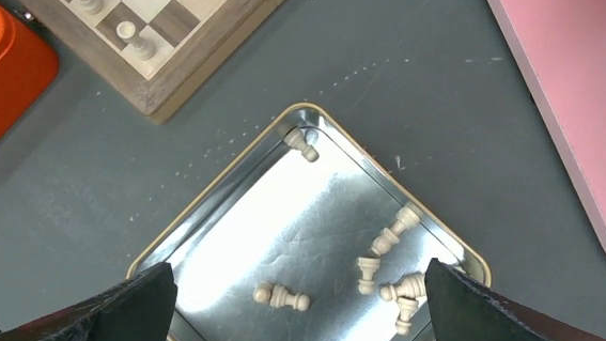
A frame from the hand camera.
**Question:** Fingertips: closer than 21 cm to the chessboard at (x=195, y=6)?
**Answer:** no

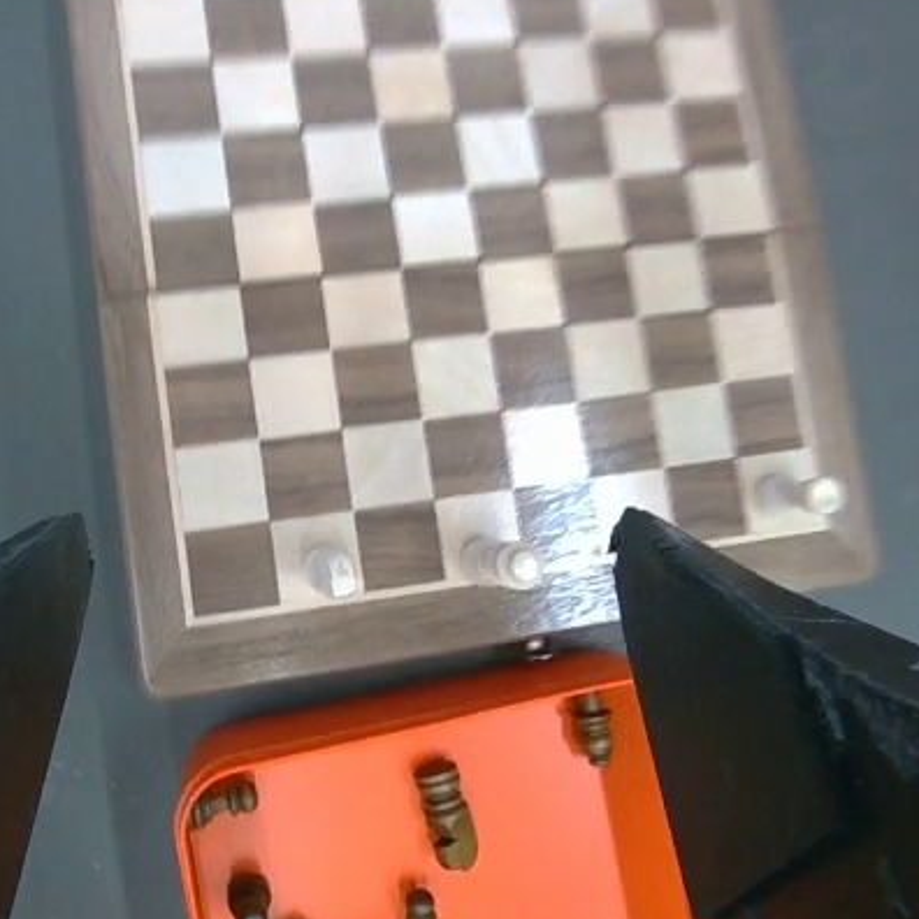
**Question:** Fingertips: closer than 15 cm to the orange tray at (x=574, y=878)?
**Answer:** no

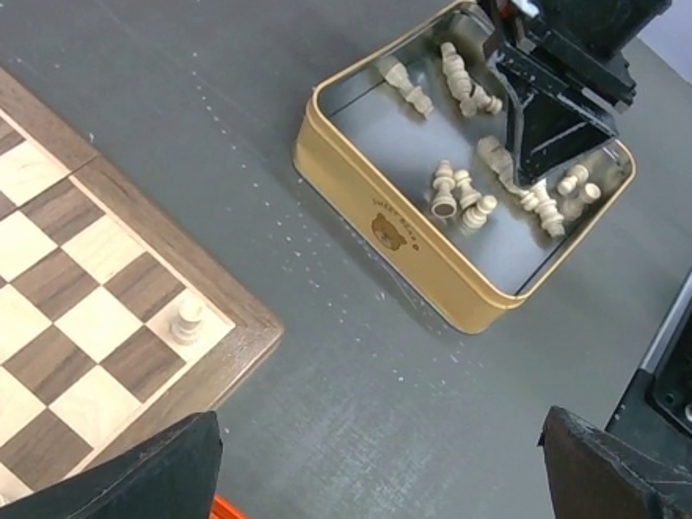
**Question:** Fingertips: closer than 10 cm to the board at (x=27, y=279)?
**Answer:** no

